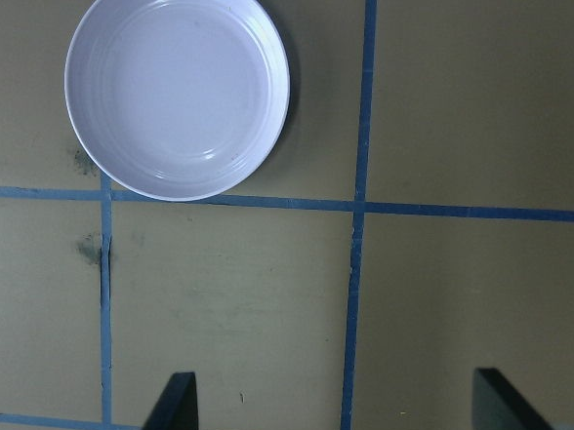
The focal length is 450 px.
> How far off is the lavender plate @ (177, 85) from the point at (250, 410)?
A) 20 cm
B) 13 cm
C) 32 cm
C
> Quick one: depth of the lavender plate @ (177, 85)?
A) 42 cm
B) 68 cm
A
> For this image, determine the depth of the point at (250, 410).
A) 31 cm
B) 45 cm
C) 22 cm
B
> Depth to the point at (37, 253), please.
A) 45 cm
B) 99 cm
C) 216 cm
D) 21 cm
A
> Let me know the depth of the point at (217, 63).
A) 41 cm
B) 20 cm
A
